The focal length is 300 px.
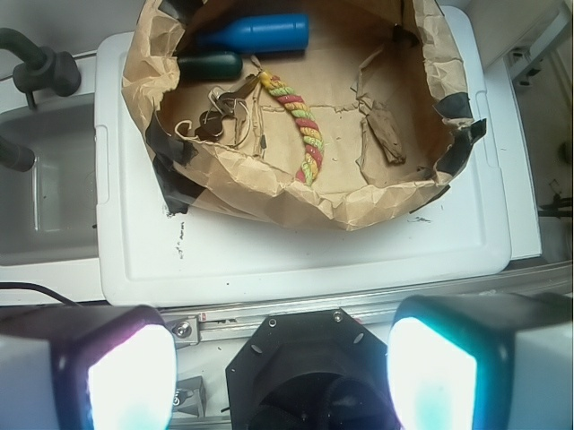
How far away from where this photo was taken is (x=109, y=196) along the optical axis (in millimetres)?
294

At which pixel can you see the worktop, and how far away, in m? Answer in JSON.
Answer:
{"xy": [296, 255], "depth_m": 0.289}

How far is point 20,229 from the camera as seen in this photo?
297 millimetres

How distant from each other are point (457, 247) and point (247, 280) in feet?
0.696

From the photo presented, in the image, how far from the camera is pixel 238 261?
0.289m

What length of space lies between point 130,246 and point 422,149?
0.991ft

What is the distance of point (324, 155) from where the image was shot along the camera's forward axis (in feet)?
0.974

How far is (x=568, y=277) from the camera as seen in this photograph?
28.5cm

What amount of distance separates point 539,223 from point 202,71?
1.270ft

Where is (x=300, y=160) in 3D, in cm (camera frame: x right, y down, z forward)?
(2.8, -5.8, 29.5)

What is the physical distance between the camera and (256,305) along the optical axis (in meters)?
0.284

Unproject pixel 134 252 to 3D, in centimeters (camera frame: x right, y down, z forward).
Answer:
(-13.6, 3.3, 29.0)

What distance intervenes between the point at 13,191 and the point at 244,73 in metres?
0.282

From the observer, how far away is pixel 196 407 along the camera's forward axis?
26.8 centimetres

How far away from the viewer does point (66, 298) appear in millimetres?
289
